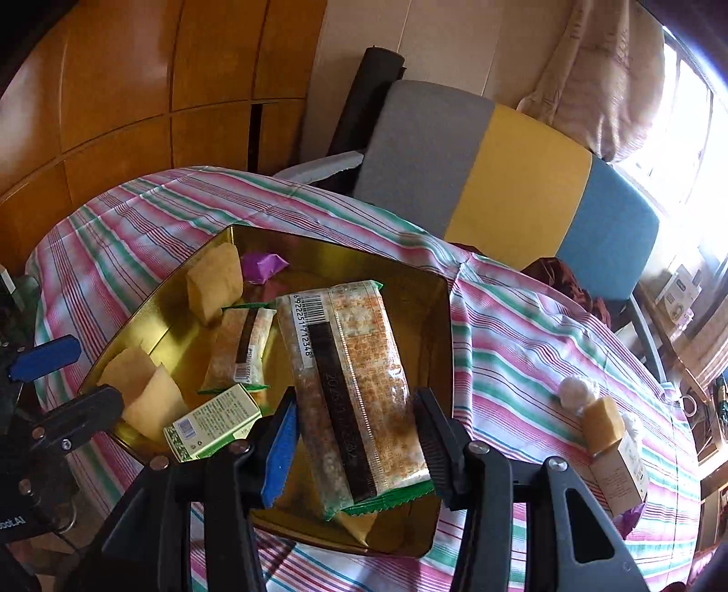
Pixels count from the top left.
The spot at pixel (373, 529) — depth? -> 16.3 cm
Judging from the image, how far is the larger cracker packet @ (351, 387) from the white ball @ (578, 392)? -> 32.1 cm
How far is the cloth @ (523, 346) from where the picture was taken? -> 32.3 cm
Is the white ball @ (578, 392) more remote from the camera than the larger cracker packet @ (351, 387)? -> Yes
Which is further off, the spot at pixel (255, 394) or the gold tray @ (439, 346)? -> The gold tray @ (439, 346)
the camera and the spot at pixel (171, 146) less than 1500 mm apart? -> Yes
